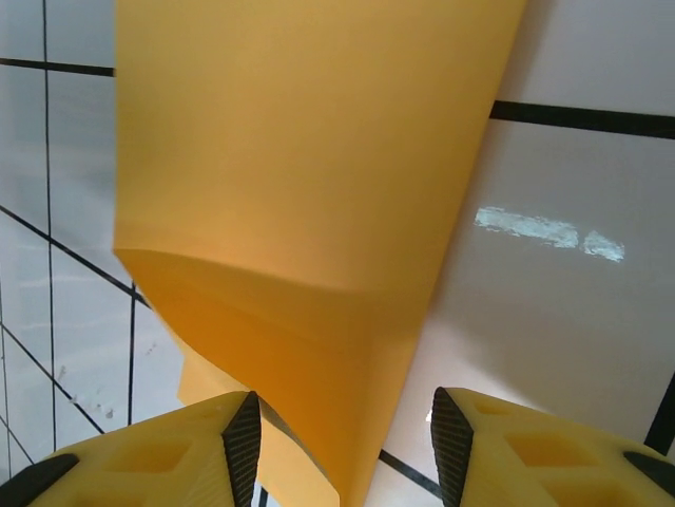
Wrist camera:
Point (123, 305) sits 21 cm from the camera.
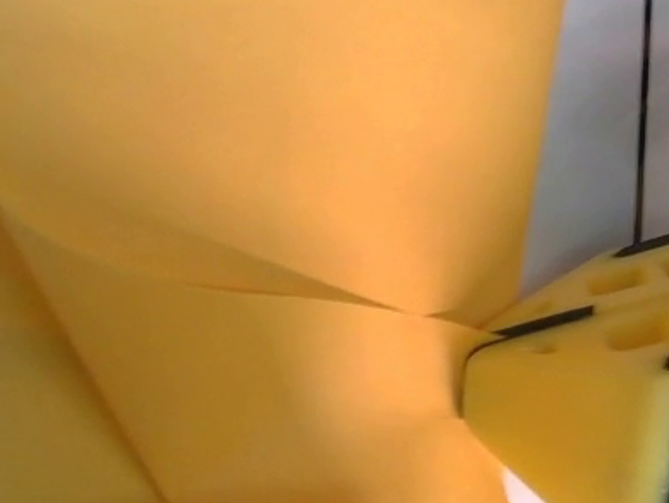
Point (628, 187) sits 15 cm from the camera.
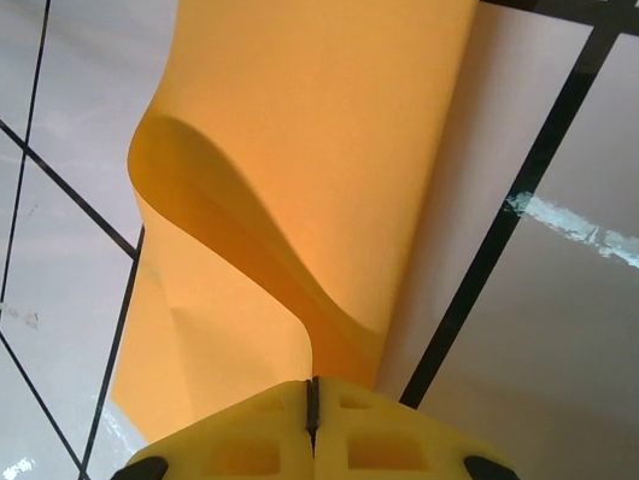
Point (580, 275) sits 8 cm from the camera.
